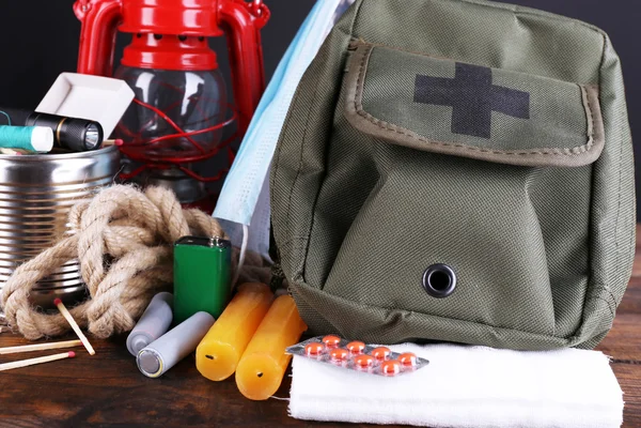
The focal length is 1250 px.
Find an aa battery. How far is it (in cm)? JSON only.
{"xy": [173, 346], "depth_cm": 64.6}
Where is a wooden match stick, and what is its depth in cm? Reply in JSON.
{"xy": [74, 325], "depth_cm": 67.9}
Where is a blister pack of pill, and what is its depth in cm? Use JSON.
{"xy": [358, 355], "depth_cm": 62.1}
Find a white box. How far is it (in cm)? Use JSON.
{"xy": [88, 98], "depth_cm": 77.7}
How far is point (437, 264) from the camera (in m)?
0.641
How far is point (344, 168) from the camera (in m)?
0.673
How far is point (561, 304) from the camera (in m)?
0.659
